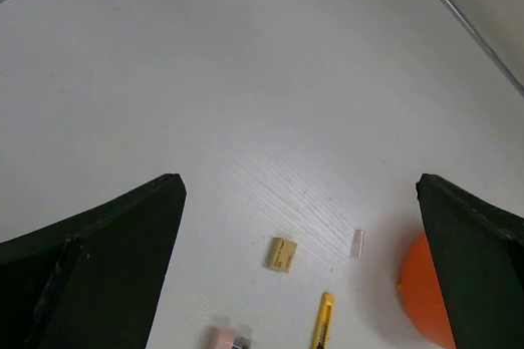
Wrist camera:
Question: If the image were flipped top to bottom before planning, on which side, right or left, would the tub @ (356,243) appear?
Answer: Right.

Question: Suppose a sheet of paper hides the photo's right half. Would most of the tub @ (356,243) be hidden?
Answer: Yes.

